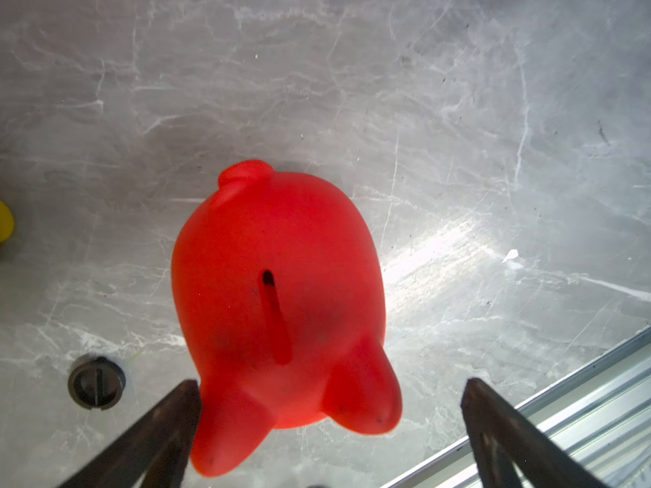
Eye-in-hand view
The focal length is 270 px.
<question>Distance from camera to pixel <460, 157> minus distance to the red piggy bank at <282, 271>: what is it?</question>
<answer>Approximately 91 millimeters.</answer>
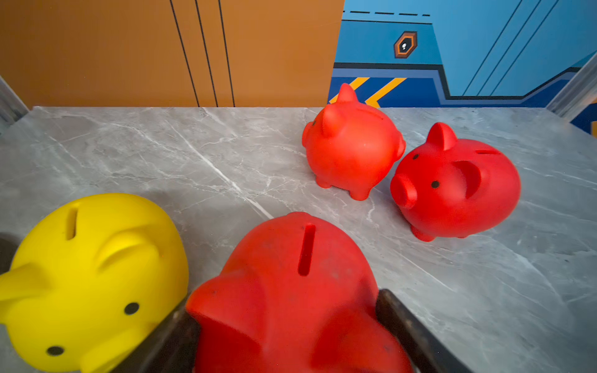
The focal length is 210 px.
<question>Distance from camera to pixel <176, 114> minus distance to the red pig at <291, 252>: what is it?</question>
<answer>Approximately 299 millimeters.</answer>
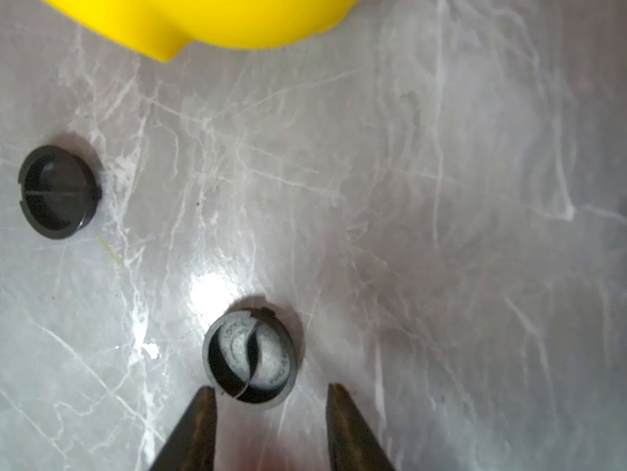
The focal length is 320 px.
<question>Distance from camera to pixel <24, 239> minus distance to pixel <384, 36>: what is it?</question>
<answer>Approximately 27 millimeters.</answer>
